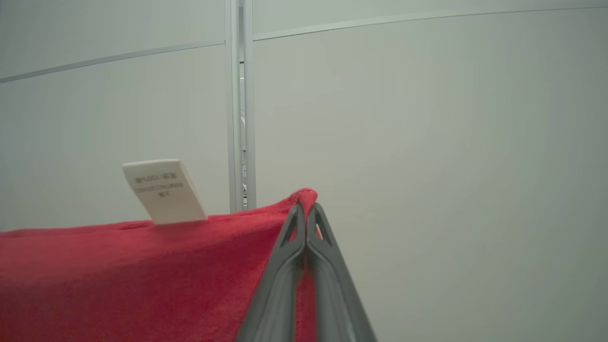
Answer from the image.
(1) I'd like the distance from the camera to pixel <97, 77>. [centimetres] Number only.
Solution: 78.1
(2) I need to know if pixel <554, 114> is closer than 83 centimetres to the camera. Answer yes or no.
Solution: Yes
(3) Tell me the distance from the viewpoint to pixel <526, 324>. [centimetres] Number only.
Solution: 52.5
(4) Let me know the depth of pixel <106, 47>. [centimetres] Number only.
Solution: 77.3
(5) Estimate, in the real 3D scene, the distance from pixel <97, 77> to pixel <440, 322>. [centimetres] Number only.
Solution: 128.7
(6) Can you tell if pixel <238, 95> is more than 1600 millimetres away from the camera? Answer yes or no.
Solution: No
